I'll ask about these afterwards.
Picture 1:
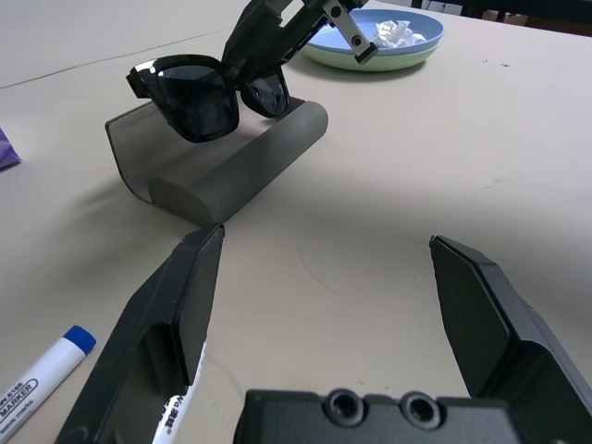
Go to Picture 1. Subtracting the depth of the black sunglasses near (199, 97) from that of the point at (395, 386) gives -56 mm.
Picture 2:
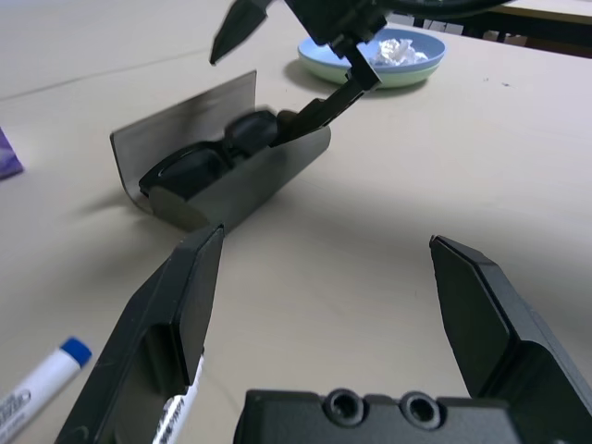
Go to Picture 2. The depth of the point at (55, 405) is 161 mm.
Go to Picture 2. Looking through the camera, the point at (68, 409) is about 160 mm away.
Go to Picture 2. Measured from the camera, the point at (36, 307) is 200 mm away.
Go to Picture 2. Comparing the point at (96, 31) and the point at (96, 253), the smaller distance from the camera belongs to the point at (96, 253).
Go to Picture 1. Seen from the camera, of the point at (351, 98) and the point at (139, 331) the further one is the point at (351, 98).
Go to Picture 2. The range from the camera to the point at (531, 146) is 345 mm.
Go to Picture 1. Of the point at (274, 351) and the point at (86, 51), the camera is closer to the point at (274, 351).
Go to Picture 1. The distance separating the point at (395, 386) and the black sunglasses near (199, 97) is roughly 196 mm.
